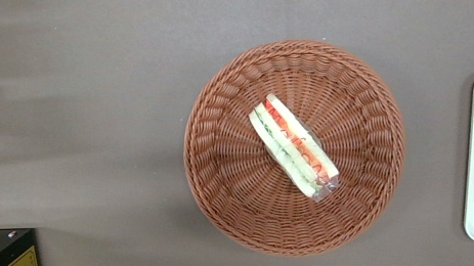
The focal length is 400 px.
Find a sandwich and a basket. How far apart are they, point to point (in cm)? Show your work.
Sandwich: pixel (294, 147), depth ~ 48.6 cm
Basket: pixel (226, 213), depth ~ 56.4 cm
Offset across the image ~ 12.6 cm
Depth offset = 56.4 - 48.6 = 7.8 cm
Straight-line distance = sqrt(offset across the image**2 + depth offset**2) = sqrt(12.6**2 + 7.8**2) = 14.8 cm
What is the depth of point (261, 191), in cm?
58.3
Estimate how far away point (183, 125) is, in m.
0.57
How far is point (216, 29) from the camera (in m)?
0.54
